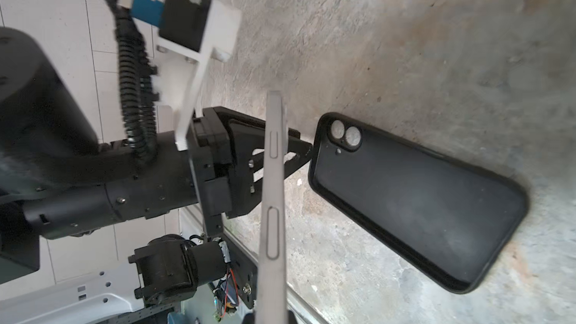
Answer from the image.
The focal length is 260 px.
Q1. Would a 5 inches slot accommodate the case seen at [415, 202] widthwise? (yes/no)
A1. Yes.

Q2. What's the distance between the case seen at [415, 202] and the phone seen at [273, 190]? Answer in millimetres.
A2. Roughly 143 millimetres in a straight line.

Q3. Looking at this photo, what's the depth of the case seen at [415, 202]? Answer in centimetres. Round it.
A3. Looks like 18 centimetres.

